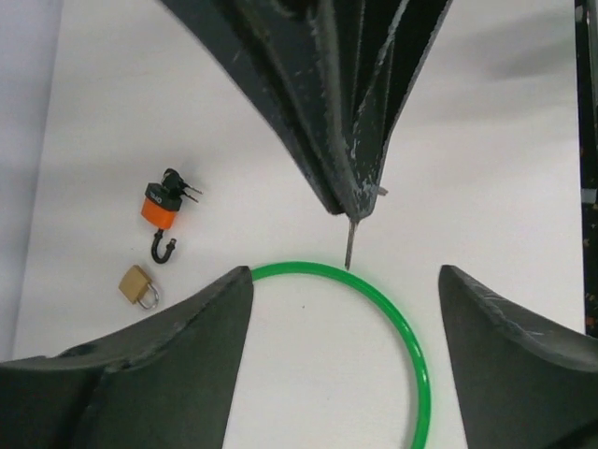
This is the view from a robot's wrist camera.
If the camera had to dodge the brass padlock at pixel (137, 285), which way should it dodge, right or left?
Right.

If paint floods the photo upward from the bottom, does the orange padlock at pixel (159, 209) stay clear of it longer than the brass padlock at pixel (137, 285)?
Yes.

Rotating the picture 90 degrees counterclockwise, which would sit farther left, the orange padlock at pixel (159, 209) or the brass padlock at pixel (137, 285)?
The orange padlock.

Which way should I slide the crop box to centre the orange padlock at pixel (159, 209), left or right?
Left.

